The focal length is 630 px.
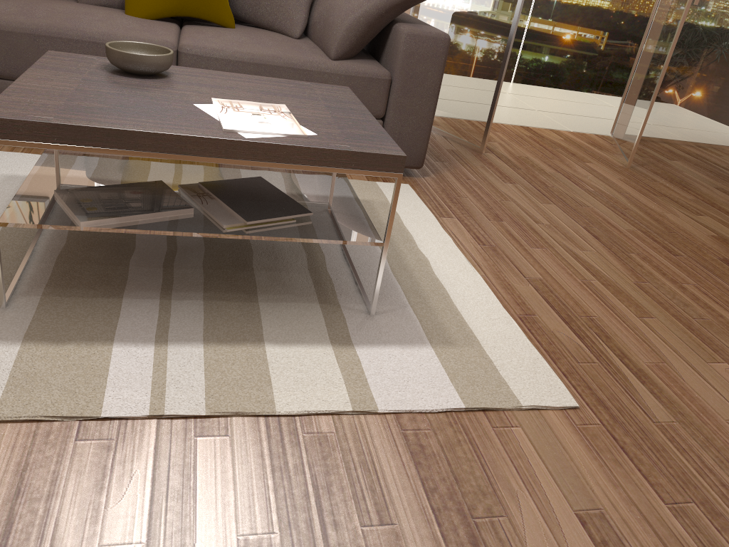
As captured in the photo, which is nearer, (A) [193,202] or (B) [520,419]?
(B) [520,419]

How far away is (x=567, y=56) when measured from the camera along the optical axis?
827cm

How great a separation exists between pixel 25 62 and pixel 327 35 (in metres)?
1.36

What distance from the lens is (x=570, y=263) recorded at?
2.77 metres

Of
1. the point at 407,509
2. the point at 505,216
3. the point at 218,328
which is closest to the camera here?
the point at 407,509

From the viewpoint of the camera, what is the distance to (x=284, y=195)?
2.13 metres

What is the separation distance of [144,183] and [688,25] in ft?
15.3

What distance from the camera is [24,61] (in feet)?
8.95

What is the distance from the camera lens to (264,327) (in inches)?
75.4

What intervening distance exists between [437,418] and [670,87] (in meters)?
4.61

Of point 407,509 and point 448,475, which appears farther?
point 448,475

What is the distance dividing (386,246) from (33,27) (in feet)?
6.23

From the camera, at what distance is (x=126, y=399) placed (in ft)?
5.07

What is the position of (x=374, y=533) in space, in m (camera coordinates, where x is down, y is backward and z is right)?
(0.55, -1.33, 0.02)

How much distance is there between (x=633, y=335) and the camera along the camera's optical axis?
7.49 ft

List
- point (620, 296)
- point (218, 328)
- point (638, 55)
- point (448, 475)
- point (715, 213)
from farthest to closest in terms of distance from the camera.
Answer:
point (638, 55)
point (715, 213)
point (620, 296)
point (218, 328)
point (448, 475)

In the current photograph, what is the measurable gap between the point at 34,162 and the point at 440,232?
181 cm

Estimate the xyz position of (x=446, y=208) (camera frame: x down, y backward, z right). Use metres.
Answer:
(-0.32, -3.12, 0.41)

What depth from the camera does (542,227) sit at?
122 inches

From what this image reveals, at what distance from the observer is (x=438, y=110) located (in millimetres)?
4375

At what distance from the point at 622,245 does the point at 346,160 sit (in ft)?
6.00

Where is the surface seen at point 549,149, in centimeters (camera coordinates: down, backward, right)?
(-89, -454, 133)
